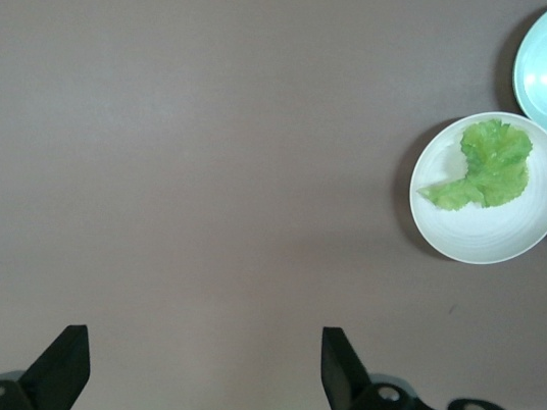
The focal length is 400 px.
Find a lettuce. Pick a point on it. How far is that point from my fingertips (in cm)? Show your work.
Where the fingertips would meet: pixel (204, 349), depth ≈ 16.4 cm
Lettuce: pixel (495, 147), depth ≈ 56.8 cm
Forward = object depth − fingertip depth = 56.8 − 16.4 = 40.4 cm
Right of the fingertips ≈ 39.6 cm
Down from the fingertips ≈ -13.9 cm
Distance = √(forward² + right² + down²) = √(40.4² + 39.6² + (-13.9)²) = 58.3 cm
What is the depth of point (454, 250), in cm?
59.3
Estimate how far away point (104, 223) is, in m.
0.64
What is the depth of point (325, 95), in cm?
59.5
